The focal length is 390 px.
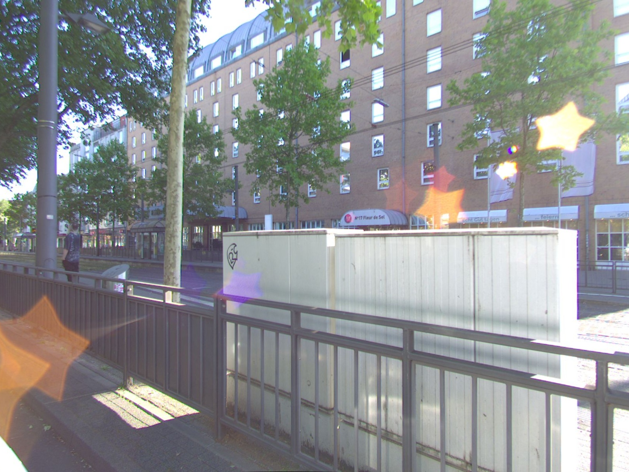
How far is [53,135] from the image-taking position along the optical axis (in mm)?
5893

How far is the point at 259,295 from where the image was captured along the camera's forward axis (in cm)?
1224

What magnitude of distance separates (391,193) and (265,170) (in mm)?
14187

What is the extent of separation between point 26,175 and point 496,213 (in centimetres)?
4075

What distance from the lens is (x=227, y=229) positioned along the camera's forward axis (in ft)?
9.95

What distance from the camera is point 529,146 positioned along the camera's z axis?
41.9 feet

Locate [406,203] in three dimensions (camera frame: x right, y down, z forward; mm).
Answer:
(7197, -2492, 31219)

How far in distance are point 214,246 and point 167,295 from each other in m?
36.3

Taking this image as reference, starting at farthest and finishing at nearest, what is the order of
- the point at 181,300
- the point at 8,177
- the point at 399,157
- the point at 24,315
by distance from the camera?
the point at 8,177 > the point at 399,157 > the point at 181,300 > the point at 24,315

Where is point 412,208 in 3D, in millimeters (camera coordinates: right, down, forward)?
(7550, -2094, 30995)

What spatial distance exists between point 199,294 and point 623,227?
2377 centimetres

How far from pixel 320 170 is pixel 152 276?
10262 mm

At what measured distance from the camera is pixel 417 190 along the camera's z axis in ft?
101

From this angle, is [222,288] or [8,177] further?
[8,177]

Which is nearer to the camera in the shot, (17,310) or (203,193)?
(17,310)

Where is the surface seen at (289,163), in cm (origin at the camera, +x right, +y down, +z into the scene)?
(-139, -382, 2125)

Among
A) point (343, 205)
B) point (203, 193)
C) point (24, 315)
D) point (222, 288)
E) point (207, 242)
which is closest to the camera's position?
point (24, 315)

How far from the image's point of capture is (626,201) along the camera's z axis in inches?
900

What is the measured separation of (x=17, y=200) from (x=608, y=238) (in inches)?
3183

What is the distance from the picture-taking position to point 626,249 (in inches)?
1099

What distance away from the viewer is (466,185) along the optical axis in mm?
28367

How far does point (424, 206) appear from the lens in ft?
99.4

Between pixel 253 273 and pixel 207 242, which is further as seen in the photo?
pixel 207 242
